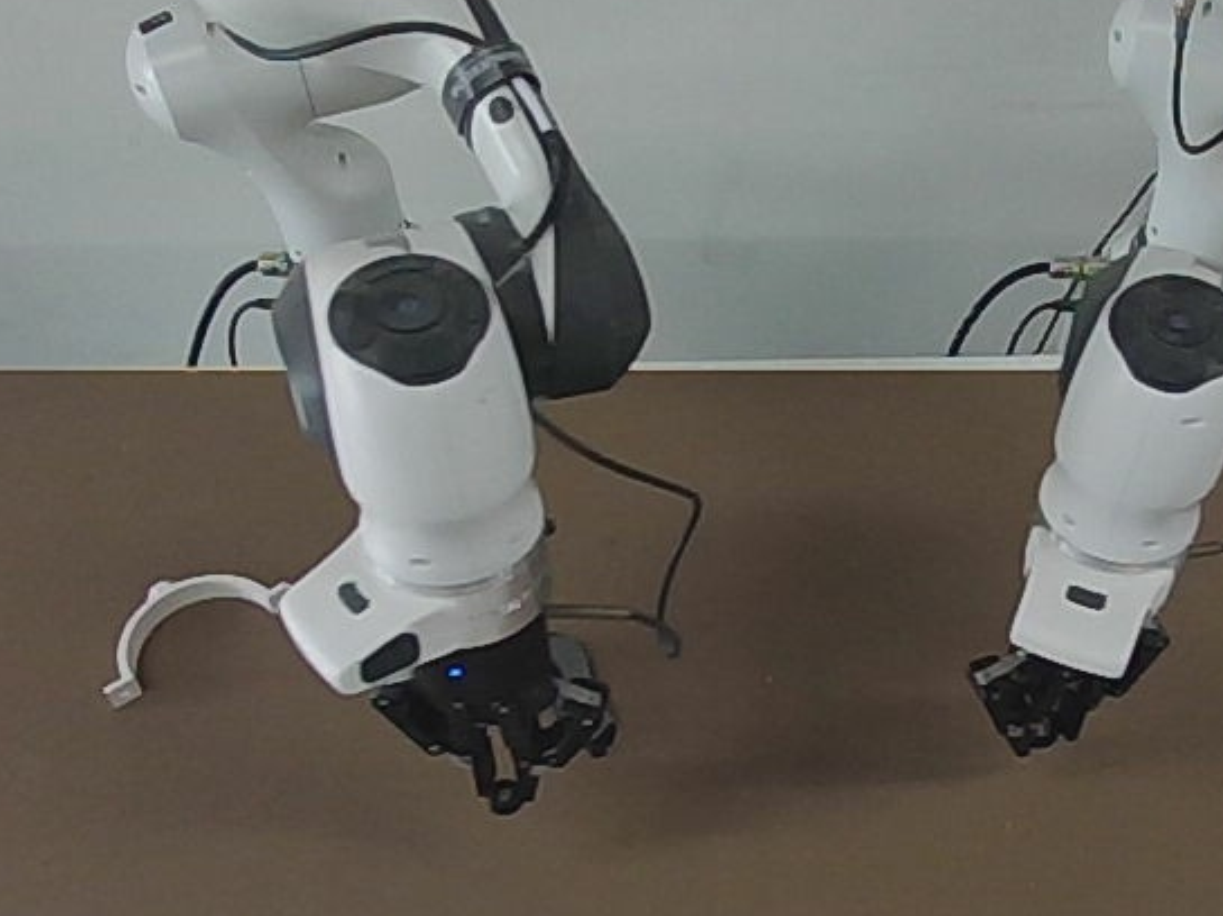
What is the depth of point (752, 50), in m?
1.675
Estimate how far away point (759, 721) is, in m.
1.026
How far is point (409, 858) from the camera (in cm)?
95.9
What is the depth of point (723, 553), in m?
1.122
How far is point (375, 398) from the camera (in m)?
0.646
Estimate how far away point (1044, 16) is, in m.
1.656
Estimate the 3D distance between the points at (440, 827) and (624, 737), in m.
0.145
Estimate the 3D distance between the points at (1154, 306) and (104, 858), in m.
0.775
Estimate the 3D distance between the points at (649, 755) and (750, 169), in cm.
106.8
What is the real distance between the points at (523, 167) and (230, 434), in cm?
74.8
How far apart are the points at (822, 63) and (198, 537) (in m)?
1.316
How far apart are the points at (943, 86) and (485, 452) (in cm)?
88.5
